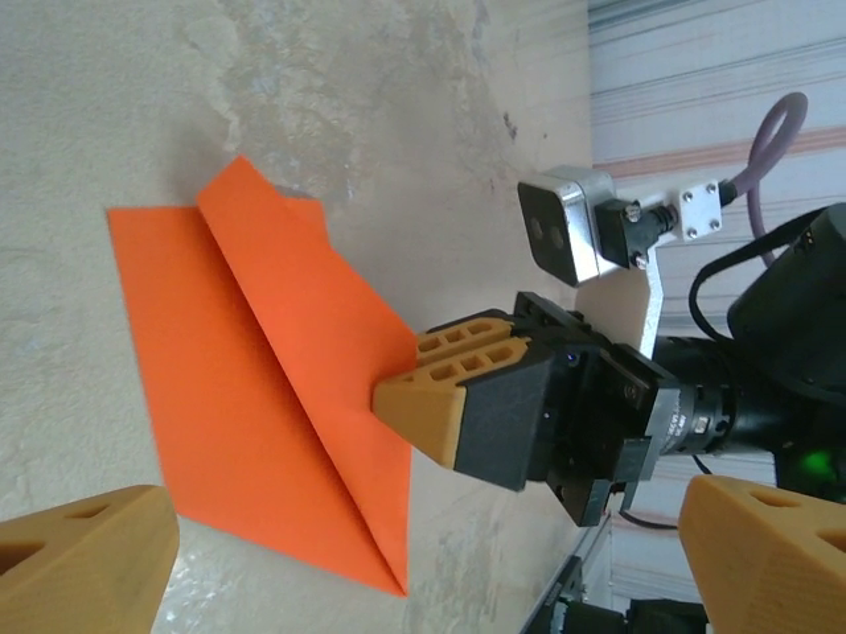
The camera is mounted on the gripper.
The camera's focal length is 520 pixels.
The orange paper less wide than 4 centimetres? Reply YES or NO.
Answer: NO.
If I'm looking through this camera, how far away is the orange paper (cm)? No need to be exact. Number only.
Answer: 20
